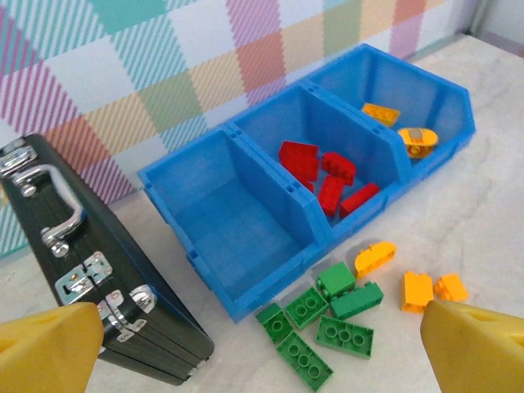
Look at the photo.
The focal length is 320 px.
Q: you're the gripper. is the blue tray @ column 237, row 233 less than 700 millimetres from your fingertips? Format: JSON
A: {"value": true}
